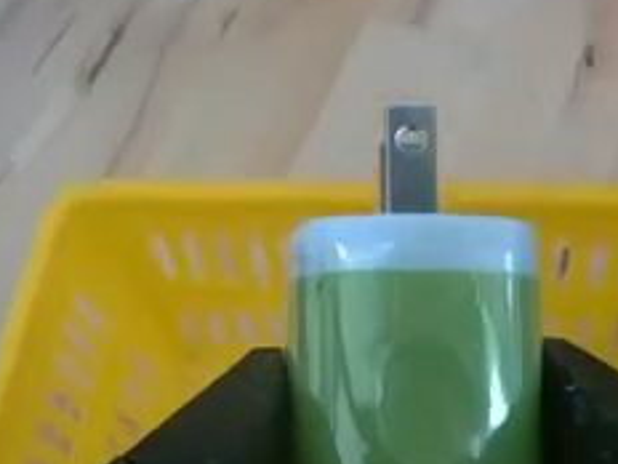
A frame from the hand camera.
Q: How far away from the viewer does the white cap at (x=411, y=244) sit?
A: 9.1 cm
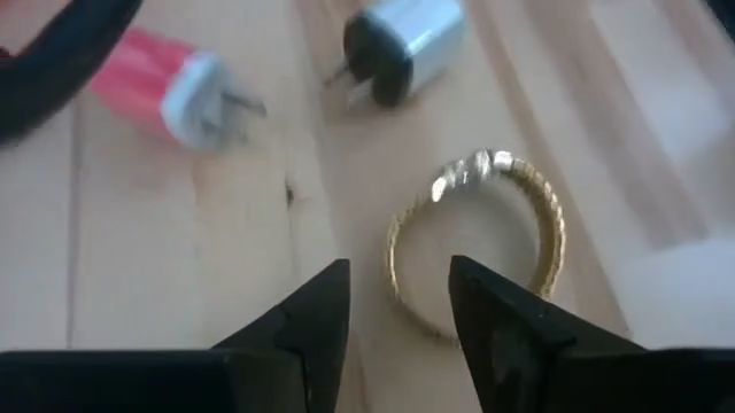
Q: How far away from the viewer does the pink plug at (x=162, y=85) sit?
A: 11.4 cm
